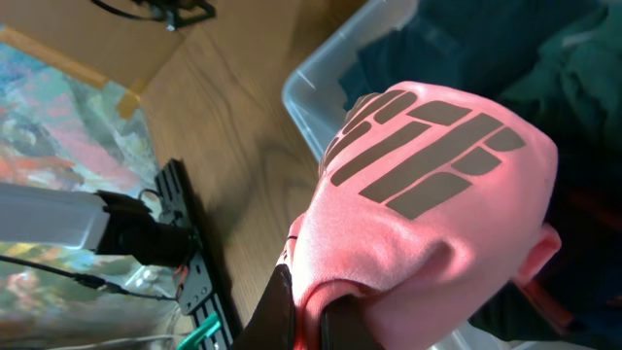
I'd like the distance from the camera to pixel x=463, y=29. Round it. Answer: 25 cm
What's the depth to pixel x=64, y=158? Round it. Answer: 91 cm
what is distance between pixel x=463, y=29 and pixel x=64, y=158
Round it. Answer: 107 cm
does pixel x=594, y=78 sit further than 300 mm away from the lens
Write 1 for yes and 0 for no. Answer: 0
